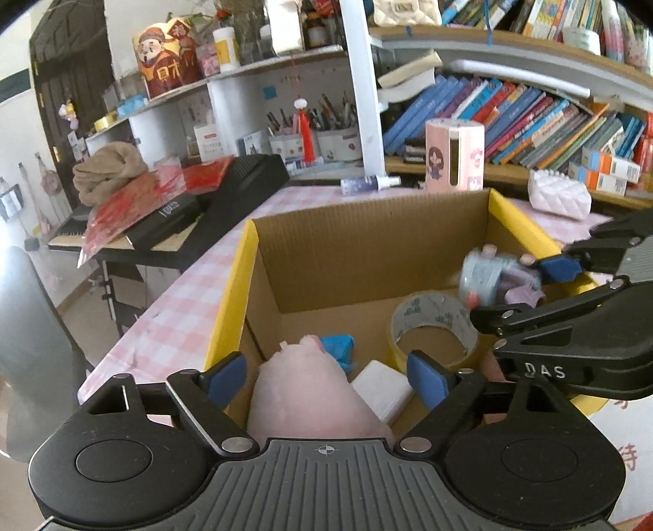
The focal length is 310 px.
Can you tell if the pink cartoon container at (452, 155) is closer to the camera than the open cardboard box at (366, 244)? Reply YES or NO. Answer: NO
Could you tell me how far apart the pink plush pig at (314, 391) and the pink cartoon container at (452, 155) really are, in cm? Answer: 31.9 cm
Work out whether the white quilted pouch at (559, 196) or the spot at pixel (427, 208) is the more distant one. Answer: the white quilted pouch at (559, 196)
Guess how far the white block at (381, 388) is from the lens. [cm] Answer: 21.2 cm
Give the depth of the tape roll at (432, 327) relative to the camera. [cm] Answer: 27.8 cm
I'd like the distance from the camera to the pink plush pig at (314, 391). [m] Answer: 0.154 m
